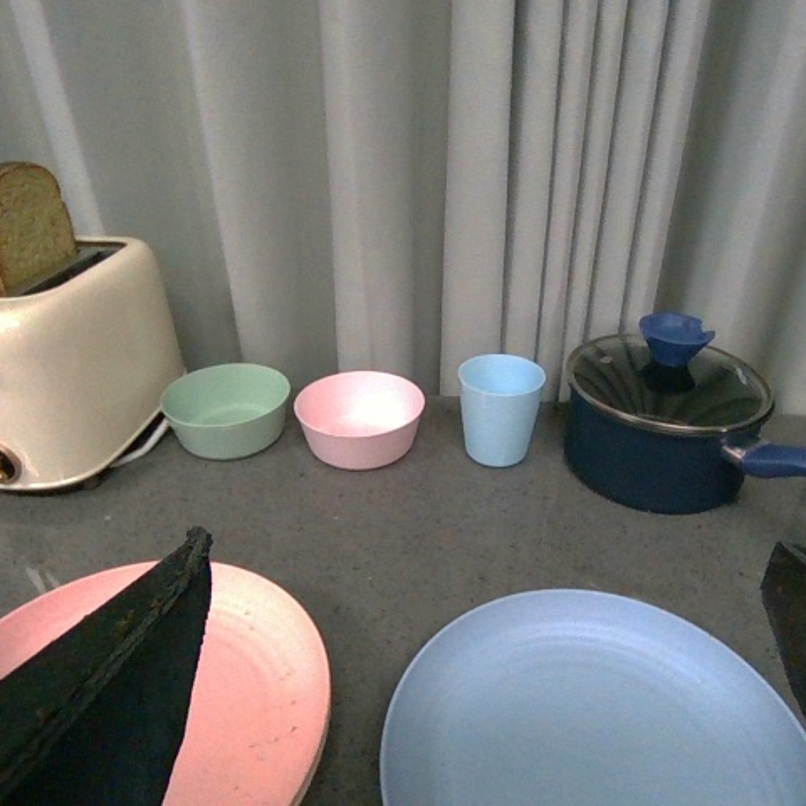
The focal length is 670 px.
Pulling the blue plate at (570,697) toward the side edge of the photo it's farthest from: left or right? Left.
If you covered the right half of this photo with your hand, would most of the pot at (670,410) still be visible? No.
